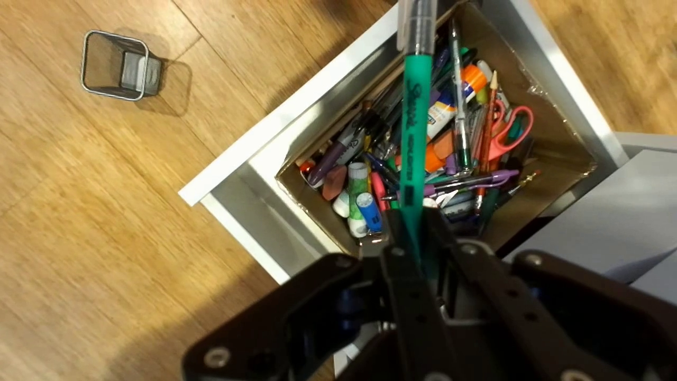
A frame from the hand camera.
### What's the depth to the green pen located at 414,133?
approximately 15.6 centimetres

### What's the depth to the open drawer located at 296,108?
approximately 32.4 centimetres

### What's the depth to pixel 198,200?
approximately 31.3 centimetres

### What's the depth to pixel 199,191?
approximately 31.1 centimetres

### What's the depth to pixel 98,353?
approximately 84.7 centimetres

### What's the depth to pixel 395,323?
approximately 8.8 centimetres

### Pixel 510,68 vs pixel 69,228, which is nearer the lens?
pixel 510,68

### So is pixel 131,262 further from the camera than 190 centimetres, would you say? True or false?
false

